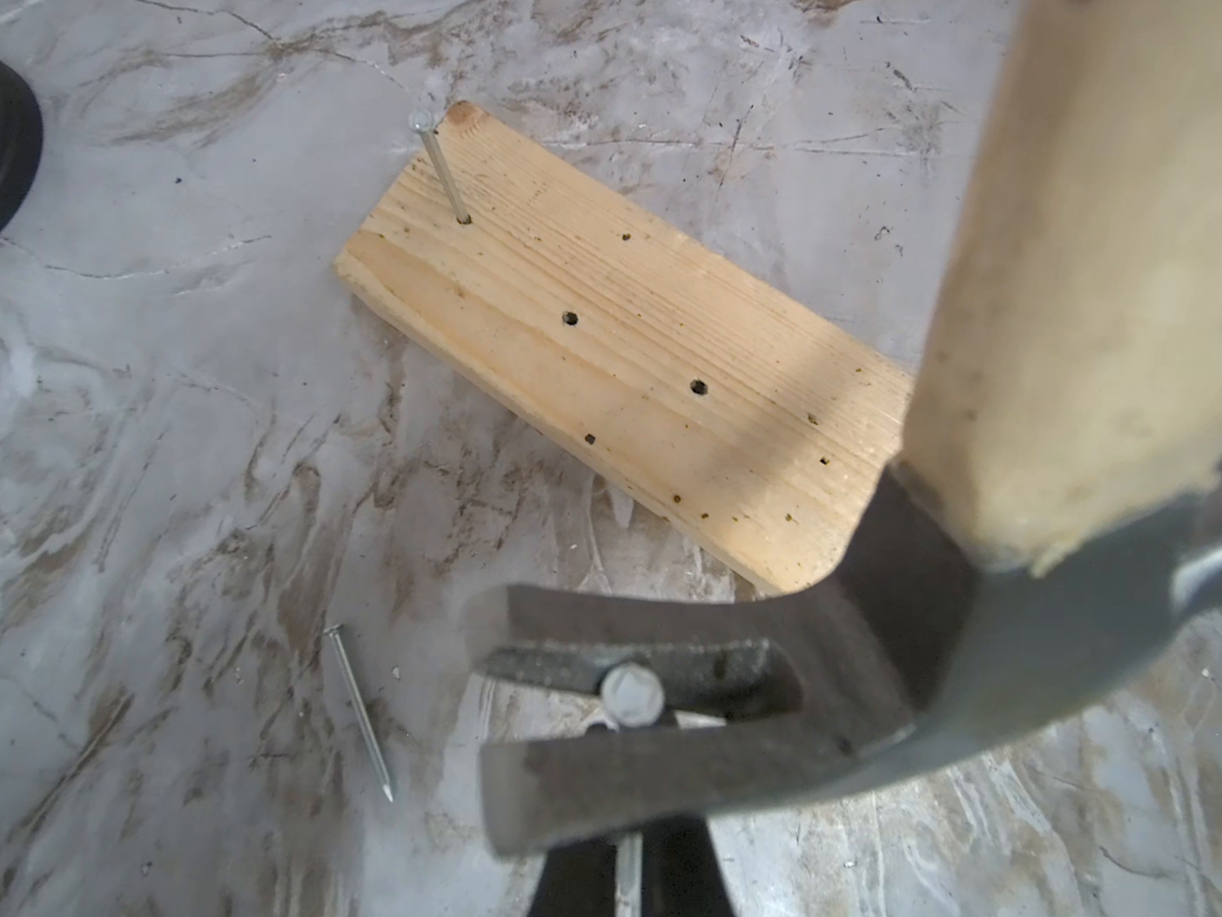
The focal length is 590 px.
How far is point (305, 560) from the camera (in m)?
0.221
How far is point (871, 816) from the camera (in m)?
0.193
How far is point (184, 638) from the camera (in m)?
0.217
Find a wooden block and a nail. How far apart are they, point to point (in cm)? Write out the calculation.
Wooden block: at (624, 366), depth: about 19.1 cm
Nail: at (631, 695), depth: about 7.3 cm
Difference across the image: about 4.9 cm
Depth difference = 19.1 - 7.3 = 11.8 cm
Straight-line distance = sqrt(difference across the image^2 + depth difference^2) = sqrt(4.9^2 + 11.8^2) = 12.8 cm
